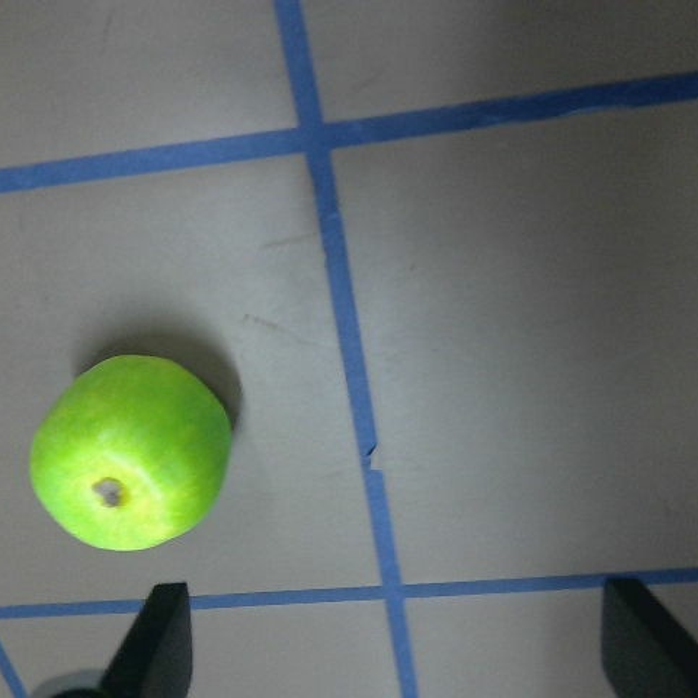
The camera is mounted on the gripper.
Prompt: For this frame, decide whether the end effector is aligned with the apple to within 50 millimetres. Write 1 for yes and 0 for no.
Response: 0

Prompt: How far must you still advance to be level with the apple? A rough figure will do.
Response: 94 millimetres

